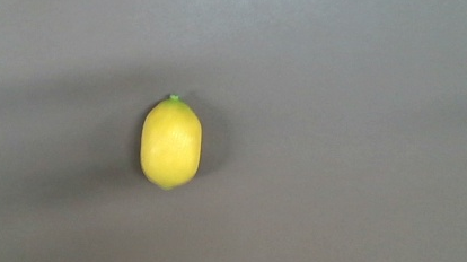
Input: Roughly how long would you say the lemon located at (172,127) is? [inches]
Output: 3.7 inches.
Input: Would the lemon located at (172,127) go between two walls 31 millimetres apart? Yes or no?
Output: No.
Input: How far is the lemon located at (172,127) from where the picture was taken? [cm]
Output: 41.8 centimetres.
